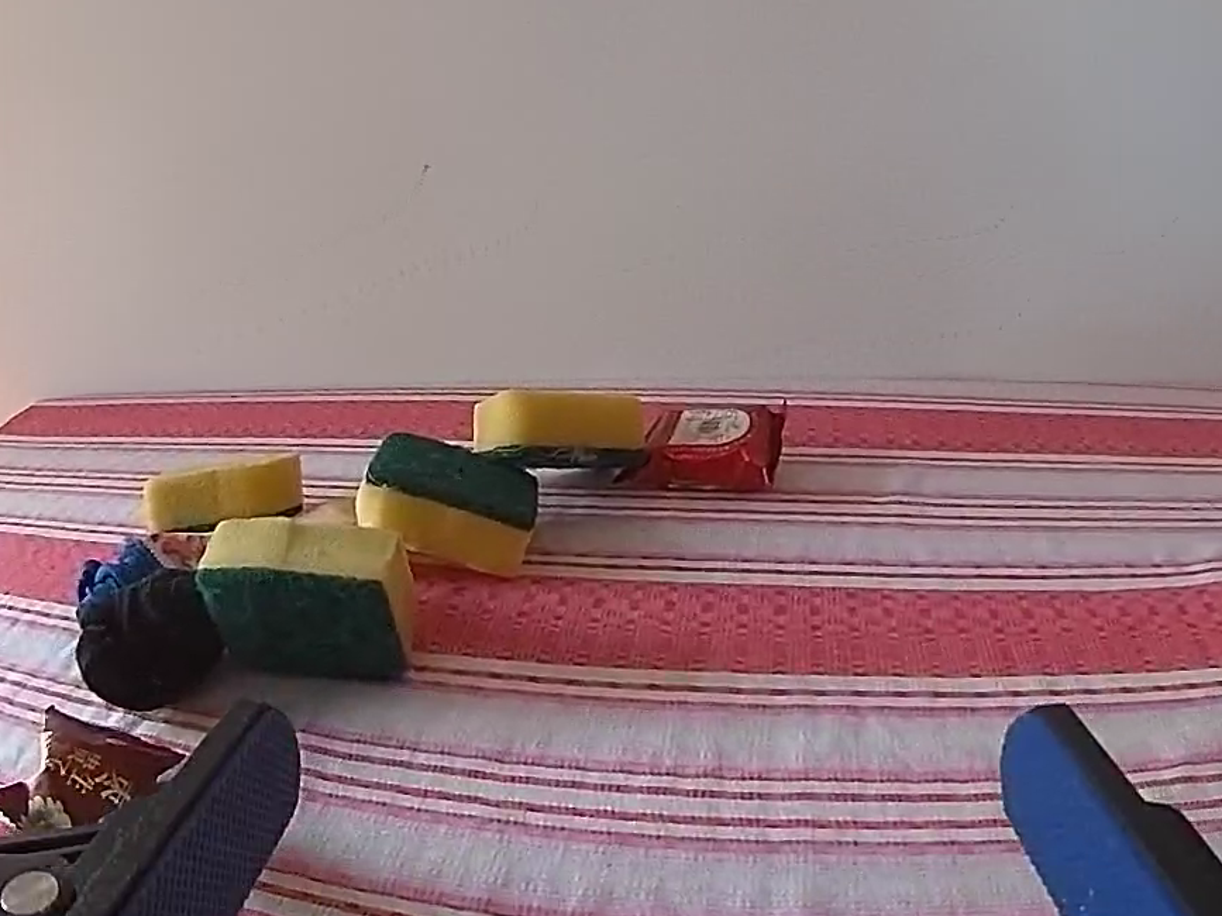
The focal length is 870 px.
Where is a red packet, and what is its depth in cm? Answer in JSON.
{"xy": [695, 447], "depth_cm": 38.5}
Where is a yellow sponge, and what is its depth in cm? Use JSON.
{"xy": [226, 491], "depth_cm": 33.8}
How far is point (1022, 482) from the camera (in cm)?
38.8
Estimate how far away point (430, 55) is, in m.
0.433
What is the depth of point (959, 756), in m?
0.243
